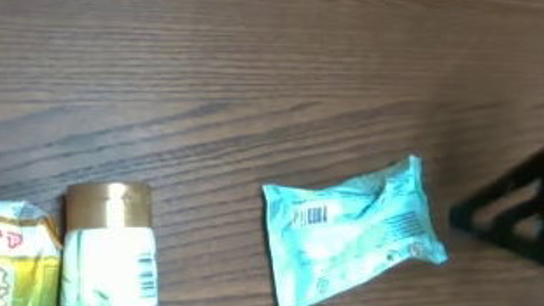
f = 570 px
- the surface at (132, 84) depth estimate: 364 mm
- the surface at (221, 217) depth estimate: 373 mm
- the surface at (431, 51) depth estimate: 484 mm
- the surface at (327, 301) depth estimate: 396 mm
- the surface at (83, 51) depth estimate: 353 mm
